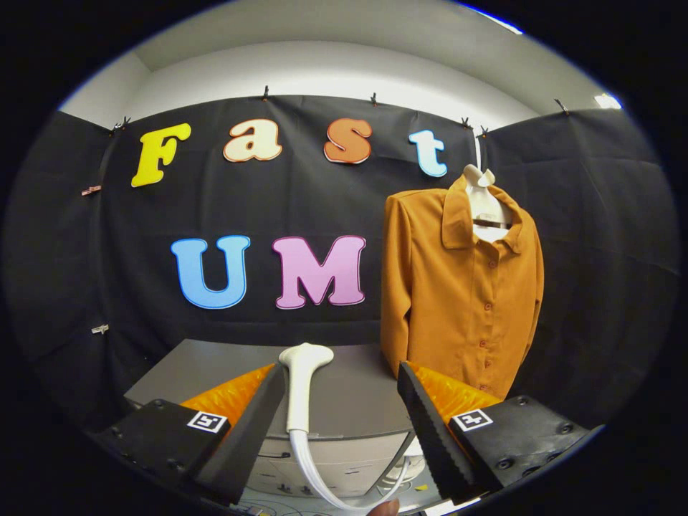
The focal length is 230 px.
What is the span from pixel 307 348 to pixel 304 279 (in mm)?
432

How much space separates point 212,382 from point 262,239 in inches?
24.14

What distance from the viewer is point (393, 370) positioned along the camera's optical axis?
1.399 feet

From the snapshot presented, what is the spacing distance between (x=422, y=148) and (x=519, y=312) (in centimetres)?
94.1

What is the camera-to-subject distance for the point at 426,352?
40.0cm

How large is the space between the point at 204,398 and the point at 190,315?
0.890 meters

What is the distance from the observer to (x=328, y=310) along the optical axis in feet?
3.063

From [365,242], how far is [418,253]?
55.5cm

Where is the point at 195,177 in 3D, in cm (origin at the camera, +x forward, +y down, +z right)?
(73.3, -36.8, -57.8)

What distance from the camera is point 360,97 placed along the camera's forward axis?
91.0 centimetres

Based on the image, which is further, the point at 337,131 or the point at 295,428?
the point at 337,131

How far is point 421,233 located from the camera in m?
0.409

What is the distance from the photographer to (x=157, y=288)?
2.340ft

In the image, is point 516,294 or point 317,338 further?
point 317,338

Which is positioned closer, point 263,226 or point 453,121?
point 263,226

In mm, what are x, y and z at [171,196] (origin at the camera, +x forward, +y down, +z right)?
(708, -284, -671)

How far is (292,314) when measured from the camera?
89.3cm

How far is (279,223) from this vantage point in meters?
0.858

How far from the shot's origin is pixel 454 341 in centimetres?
41.5

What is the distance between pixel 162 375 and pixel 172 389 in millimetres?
60

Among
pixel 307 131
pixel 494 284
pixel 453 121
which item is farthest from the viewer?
pixel 453 121

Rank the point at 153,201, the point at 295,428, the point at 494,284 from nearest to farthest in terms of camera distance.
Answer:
the point at 295,428 → the point at 494,284 → the point at 153,201

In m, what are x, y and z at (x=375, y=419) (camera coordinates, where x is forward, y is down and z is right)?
(0.287, 0.294, 0.051)
